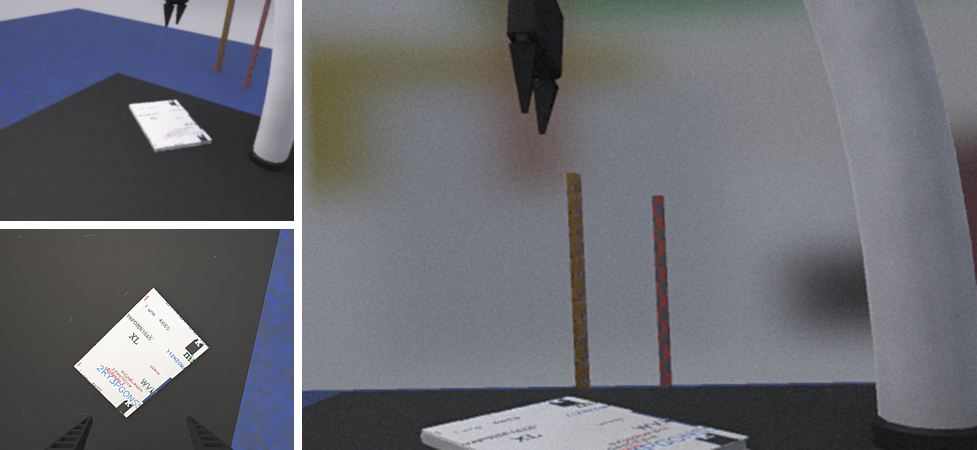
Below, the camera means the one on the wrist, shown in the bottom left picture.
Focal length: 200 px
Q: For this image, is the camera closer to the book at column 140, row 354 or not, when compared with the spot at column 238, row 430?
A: yes
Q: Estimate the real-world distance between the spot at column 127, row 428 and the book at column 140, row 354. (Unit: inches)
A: 7.0
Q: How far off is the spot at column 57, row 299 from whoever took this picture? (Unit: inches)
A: 15.8
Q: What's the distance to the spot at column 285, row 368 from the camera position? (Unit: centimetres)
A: 127.5
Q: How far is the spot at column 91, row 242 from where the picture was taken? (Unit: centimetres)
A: 37.5
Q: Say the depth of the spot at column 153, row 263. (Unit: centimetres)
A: 37.4
